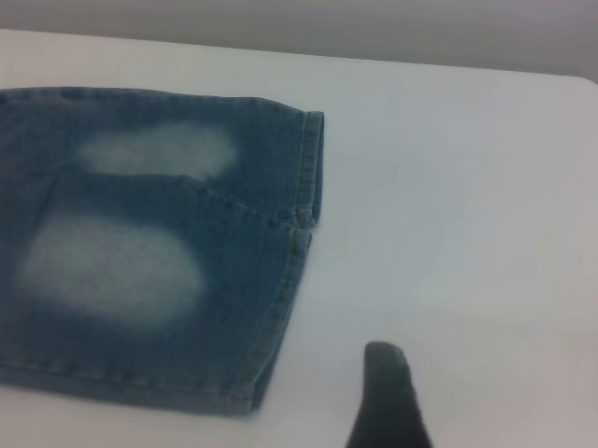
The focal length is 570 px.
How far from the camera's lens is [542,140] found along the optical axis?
2.123 feet

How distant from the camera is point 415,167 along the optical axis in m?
0.620

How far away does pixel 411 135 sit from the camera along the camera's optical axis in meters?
0.654

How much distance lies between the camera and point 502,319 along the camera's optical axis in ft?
1.628

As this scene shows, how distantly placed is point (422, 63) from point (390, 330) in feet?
1.546

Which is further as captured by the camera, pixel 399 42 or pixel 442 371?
pixel 399 42

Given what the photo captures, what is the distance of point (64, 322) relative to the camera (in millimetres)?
478

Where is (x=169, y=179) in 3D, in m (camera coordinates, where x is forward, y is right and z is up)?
(0.580, -0.127, 0.051)

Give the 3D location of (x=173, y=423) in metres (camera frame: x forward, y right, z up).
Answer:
(0.434, -0.092, -0.147)

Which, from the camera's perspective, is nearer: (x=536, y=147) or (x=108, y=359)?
(x=108, y=359)

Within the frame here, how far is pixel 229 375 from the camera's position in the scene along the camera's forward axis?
1.485 feet

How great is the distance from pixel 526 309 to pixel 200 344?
284mm

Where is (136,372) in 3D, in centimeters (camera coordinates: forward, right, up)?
(45.2, -12.4, -11.4)

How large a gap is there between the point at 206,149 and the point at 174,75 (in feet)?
0.558

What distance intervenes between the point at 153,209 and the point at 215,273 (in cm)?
9.6

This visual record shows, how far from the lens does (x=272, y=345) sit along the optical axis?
0.473 m

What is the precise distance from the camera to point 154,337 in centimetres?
47.2

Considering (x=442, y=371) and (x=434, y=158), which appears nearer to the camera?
(x=442, y=371)

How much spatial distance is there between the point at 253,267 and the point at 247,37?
17.44 inches

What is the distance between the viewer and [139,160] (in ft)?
2.025

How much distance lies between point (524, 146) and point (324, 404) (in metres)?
0.382
